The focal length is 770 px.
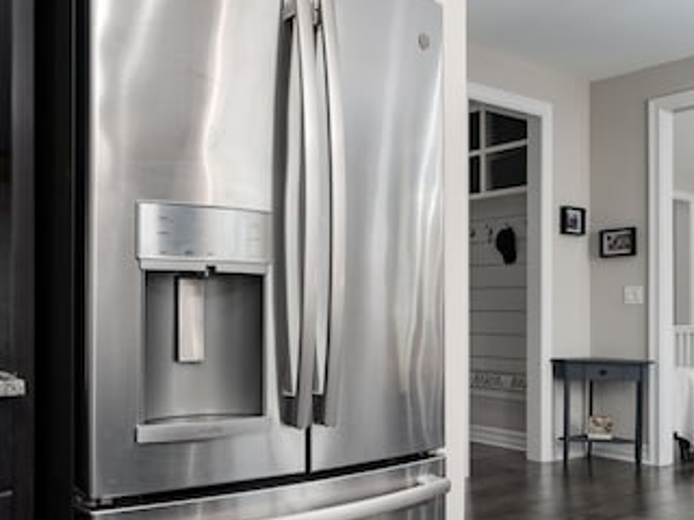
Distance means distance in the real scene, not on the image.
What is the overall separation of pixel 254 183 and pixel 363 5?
1.61 ft

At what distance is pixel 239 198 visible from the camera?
147 centimetres

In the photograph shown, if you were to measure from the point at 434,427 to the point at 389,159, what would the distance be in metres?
0.63

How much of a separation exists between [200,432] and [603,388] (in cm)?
503

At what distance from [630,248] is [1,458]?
5267 millimetres

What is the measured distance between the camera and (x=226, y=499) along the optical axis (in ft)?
4.60

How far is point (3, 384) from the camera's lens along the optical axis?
4.30 feet

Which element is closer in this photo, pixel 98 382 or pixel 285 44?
pixel 98 382

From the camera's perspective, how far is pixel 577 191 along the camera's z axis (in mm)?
6131

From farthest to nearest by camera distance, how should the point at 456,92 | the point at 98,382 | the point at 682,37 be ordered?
the point at 682,37
the point at 456,92
the point at 98,382

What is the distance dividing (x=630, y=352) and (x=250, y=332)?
484cm

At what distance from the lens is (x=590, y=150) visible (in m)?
6.25

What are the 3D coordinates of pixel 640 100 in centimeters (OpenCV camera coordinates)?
(208, -112, 601)

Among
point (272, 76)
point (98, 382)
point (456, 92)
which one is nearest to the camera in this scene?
point (98, 382)

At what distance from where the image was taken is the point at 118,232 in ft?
4.34

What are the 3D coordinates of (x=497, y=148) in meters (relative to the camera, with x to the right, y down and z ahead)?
(1.16, -0.87, 6.42)

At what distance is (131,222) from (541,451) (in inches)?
190

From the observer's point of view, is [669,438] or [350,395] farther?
[669,438]

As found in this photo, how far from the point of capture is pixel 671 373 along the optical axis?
567 centimetres

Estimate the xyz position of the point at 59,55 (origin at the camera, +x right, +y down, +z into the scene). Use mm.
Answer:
(-546, -388, 1435)

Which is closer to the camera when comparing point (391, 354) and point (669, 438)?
point (391, 354)

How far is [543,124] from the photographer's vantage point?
5.84 metres

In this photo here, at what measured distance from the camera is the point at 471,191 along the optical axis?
6.47 metres
